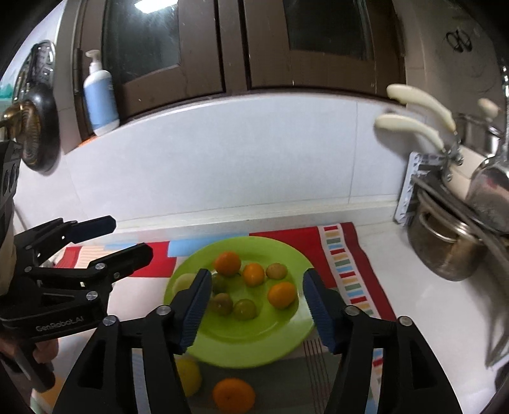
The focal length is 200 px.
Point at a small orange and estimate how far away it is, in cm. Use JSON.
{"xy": [226, 263], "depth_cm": 27.3}
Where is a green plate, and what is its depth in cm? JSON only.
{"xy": [228, 342], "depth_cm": 19.8}
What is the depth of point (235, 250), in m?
0.33
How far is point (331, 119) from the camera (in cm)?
27.2
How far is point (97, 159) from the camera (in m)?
0.27
